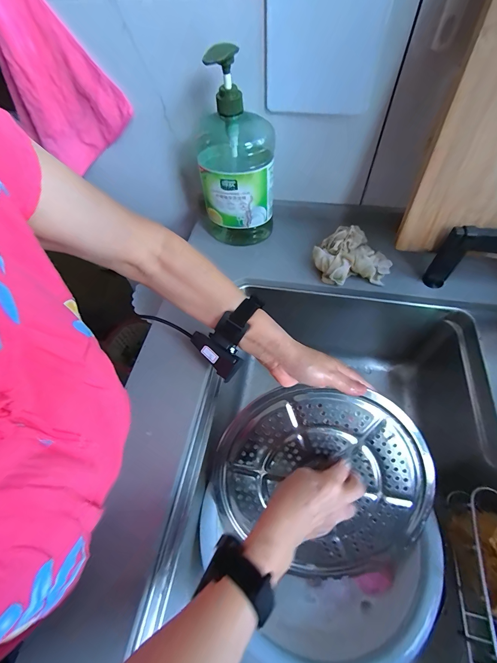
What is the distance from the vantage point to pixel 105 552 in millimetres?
365

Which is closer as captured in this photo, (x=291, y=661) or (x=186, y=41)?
(x=291, y=661)

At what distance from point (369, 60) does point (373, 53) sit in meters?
0.010

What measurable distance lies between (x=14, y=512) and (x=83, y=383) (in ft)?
0.273

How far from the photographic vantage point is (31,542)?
0.573ft

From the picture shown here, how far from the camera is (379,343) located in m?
0.673

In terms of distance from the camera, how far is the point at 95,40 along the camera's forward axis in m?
0.442

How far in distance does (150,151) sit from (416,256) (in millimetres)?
511

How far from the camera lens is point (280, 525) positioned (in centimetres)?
29.6

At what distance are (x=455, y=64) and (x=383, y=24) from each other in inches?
4.05

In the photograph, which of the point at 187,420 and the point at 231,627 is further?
the point at 187,420

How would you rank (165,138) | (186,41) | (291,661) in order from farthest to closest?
(165,138) → (186,41) → (291,661)

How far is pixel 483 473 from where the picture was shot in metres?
0.445

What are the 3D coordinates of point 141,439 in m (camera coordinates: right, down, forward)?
(-0.167, 0.169, 0.468)

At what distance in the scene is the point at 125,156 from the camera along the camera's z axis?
1.901ft

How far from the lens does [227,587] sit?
0.828ft

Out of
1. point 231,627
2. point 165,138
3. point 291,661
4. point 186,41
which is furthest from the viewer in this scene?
point 165,138

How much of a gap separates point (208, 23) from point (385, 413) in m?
0.567

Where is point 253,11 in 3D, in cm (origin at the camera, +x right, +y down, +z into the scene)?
(0.6, -40.3, 37.8)

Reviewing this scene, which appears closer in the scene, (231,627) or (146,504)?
(231,627)

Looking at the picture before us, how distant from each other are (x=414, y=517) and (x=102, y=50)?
2.665 ft

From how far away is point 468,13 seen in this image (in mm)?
332

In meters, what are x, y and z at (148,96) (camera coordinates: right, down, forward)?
(-0.162, -0.380, 0.485)
